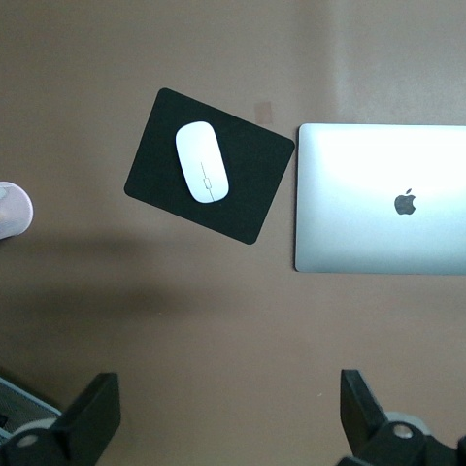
Lining up the fingers on the silver-grey laptop means moving them 8.3 inches to the right and 3.3 inches up.
